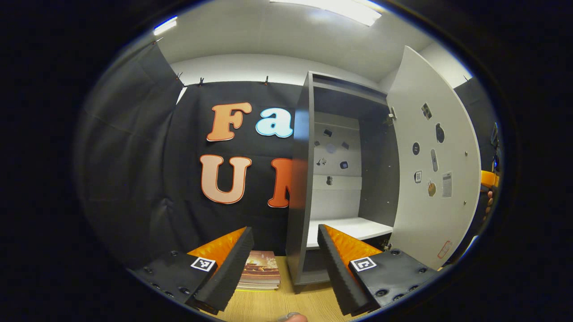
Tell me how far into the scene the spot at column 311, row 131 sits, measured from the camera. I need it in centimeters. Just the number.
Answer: 37.9
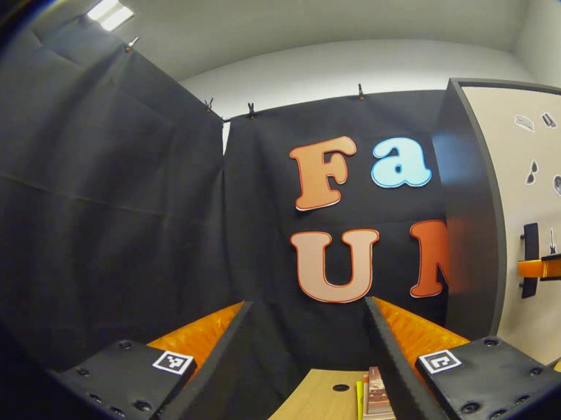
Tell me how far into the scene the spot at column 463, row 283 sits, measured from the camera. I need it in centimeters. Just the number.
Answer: 39.0
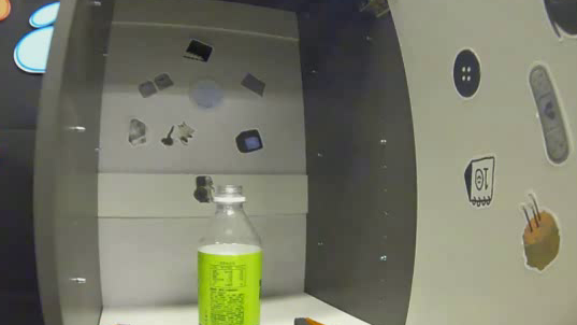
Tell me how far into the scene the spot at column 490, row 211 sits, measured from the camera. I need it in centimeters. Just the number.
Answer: 25.9
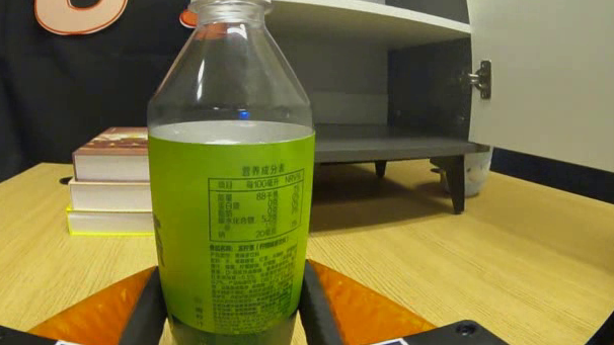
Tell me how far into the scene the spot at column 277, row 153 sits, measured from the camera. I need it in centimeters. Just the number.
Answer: 9.6
